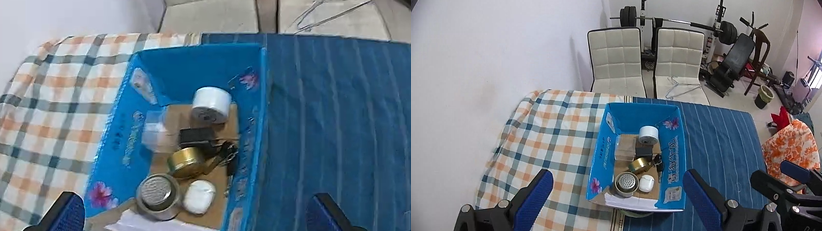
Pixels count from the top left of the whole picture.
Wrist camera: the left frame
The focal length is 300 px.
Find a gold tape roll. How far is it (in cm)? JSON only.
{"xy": [189, 162], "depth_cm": 48.3}
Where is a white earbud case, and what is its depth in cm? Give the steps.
Location: (199, 197)
Edge pixels: (189, 213), (208, 181)
Apparent size = √((208 − 189)² + (213 − 181)²) = 37 px
Actual size ≈ 6.1 cm
Depth = focal length × actual size / apparent size = 300 × 6.1 / 37 = 49.5 cm
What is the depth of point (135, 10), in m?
1.344
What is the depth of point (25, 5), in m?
0.772
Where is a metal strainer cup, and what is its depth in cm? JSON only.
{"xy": [159, 196], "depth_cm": 45.6}
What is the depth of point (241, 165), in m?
0.469
